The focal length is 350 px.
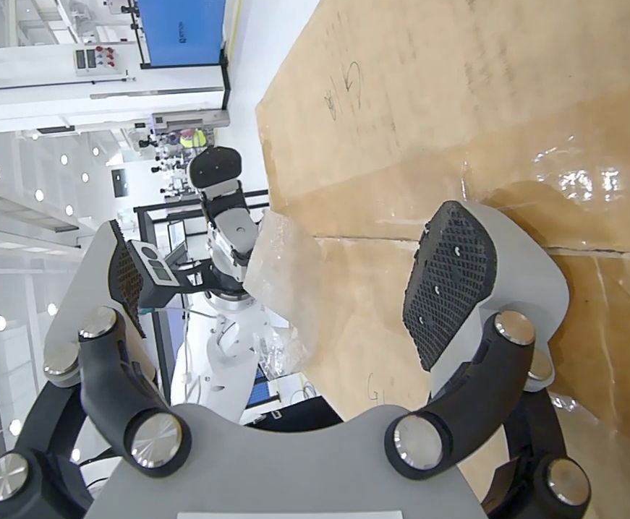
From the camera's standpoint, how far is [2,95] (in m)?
2.641

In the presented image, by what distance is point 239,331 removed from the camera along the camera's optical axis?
45.0cm

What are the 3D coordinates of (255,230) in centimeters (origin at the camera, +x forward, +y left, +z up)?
(36.6, 6.6, 3.0)

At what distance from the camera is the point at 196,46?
3560 millimetres

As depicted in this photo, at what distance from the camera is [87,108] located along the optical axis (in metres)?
2.962

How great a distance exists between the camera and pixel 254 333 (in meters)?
0.461

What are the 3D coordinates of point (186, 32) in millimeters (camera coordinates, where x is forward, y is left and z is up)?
(3333, 1413, 2415)

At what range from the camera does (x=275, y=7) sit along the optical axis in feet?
7.365

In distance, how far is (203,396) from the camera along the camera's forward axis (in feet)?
1.552

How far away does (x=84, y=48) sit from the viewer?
2786 mm

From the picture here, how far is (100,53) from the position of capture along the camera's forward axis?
2829 mm
